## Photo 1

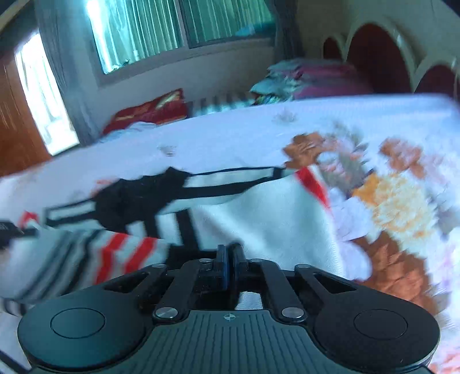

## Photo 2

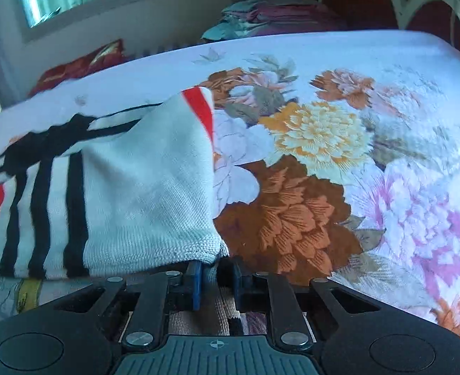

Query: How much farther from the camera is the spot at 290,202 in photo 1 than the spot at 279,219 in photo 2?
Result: 2.7 cm
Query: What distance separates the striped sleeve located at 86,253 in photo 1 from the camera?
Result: About 19.4 cm
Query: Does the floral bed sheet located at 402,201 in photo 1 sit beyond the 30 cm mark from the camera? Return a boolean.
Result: False
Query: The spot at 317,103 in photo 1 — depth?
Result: About 42.3 cm
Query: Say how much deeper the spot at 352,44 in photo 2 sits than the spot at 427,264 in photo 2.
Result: About 28.2 cm
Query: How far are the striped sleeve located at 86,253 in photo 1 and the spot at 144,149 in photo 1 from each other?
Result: About 25.8 cm
